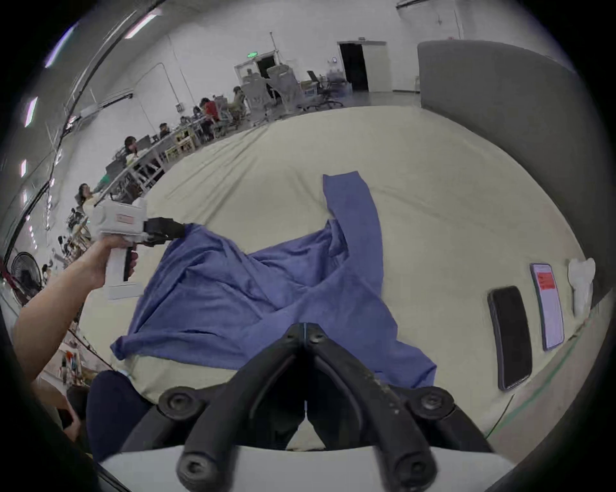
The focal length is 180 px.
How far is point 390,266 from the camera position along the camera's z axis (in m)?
0.247

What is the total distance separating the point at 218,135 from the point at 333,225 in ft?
17.111

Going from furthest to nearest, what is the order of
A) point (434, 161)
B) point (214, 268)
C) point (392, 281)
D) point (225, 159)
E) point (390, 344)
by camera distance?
point (225, 159) > point (434, 161) > point (214, 268) > point (392, 281) > point (390, 344)

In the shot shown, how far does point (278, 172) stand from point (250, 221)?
0.205 metres

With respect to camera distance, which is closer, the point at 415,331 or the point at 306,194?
the point at 415,331

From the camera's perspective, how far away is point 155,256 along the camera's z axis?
40.0 cm

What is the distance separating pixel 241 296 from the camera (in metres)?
0.267

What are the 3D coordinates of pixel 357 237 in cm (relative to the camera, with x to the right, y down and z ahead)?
(8.0, -1.4, 28.5)

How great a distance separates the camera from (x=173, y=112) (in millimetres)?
4562

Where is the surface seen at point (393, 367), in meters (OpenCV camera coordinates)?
(0.099, 0.139, 0.165)

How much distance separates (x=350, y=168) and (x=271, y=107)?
3954 millimetres

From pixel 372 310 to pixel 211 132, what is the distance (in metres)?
5.433

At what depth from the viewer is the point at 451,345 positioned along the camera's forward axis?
157 millimetres

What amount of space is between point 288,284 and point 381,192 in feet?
0.866

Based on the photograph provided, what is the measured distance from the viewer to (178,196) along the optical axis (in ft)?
1.989

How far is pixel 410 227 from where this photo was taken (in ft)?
0.917

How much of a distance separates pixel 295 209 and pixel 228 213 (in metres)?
0.180

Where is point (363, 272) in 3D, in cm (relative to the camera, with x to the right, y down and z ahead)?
(7.8, 3.6, 24.6)

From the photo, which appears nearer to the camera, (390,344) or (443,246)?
(390,344)

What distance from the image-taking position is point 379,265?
24.9 cm

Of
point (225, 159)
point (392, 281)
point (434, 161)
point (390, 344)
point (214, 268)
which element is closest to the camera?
point (390, 344)

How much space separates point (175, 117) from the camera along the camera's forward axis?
4.754m

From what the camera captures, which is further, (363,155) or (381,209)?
(363,155)
